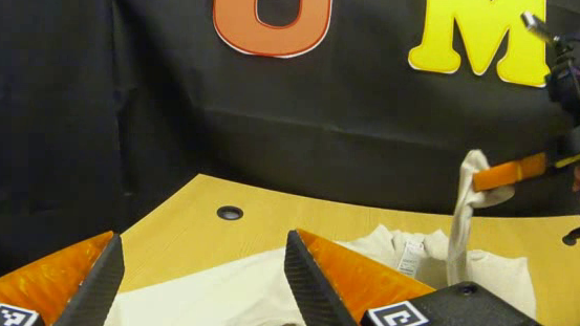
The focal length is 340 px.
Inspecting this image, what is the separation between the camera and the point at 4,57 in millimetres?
467

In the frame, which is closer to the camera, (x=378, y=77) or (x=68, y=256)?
(x=68, y=256)

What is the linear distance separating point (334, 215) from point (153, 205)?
0.489 meters

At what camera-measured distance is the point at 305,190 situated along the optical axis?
2.526 feet

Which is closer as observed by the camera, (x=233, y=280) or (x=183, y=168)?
(x=233, y=280)

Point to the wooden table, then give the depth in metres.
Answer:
(192, 217), 0.596 metres

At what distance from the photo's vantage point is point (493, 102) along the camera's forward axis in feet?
1.980

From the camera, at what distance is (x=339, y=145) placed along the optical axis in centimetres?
70.9

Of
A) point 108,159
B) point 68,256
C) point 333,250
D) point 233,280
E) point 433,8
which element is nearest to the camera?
point 68,256

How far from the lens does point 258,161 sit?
0.763m

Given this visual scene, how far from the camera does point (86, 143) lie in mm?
691

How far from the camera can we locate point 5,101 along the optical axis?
1.660 ft

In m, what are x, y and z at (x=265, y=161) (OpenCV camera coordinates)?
(-0.054, -0.002, 0.760)

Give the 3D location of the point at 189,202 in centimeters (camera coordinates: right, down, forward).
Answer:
(-19.4, 9.4, 64.2)

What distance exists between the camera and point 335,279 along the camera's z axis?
0.374 feet

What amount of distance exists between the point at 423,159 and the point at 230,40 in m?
0.508

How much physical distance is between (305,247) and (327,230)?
0.507 m

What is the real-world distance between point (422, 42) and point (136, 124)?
68.5 centimetres
